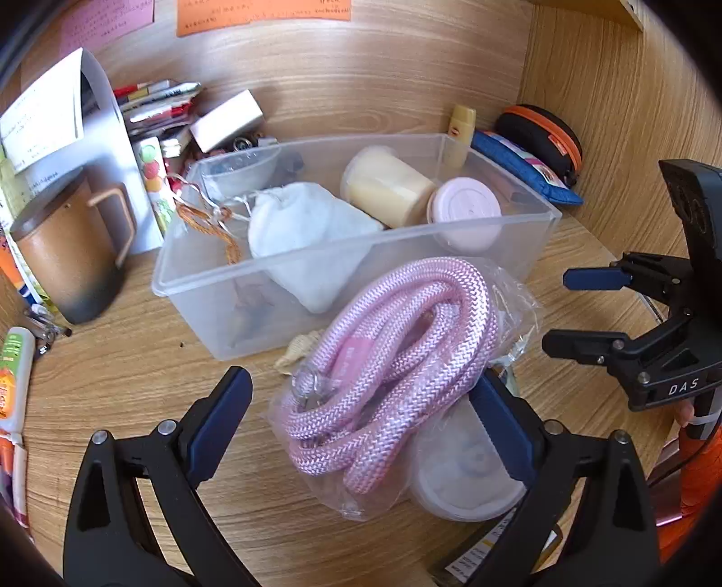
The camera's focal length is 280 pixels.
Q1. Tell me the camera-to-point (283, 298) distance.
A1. Approximately 13.2 cm.

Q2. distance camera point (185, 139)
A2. About 19.7 cm.

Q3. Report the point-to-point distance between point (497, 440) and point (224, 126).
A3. Around 31.3 cm, point to point.

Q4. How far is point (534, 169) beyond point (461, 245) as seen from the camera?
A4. About 12.5 cm.

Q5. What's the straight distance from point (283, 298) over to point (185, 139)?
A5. About 20.9 cm.

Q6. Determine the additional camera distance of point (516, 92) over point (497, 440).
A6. It's 26.5 cm deeper.

